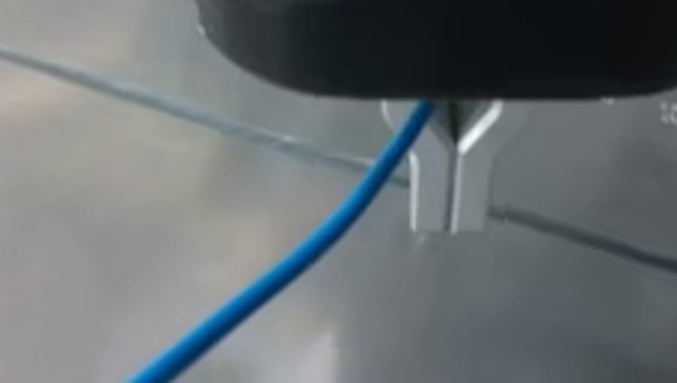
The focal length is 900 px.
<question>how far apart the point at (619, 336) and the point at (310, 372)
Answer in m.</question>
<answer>~0.065m</answer>
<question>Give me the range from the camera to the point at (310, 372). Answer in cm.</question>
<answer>~15.8cm</answer>
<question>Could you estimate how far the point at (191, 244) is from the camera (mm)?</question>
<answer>~170mm</answer>
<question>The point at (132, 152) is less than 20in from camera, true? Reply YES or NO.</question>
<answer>YES</answer>
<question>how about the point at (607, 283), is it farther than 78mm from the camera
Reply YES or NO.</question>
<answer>YES</answer>
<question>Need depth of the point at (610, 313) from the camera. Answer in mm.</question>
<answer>~184mm</answer>
